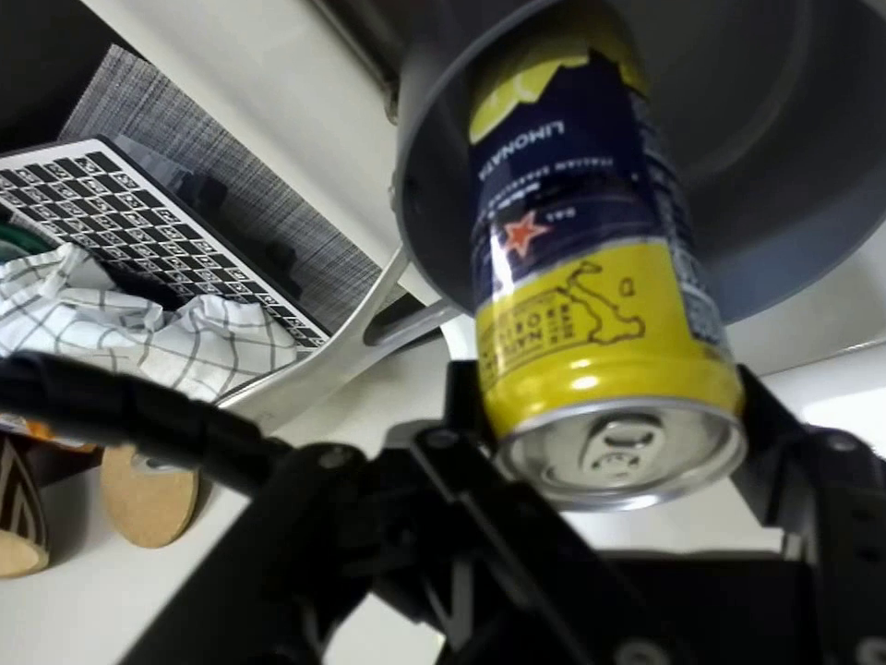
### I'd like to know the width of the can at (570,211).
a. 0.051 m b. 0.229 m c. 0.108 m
a.

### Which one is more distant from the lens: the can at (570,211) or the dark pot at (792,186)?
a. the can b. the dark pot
b.

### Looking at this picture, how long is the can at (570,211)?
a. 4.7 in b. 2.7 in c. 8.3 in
a.

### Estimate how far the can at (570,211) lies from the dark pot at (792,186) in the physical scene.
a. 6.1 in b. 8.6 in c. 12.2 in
a.

